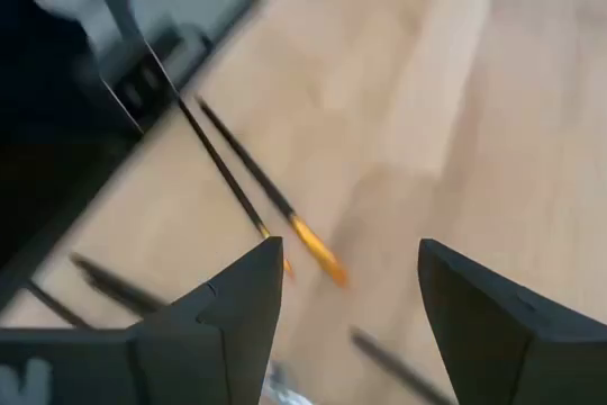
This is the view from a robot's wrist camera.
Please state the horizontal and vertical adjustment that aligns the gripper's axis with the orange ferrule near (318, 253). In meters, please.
Go 0.012 m to the left and 0.039 m down.
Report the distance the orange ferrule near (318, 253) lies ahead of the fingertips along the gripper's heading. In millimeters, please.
Still 80 mm.
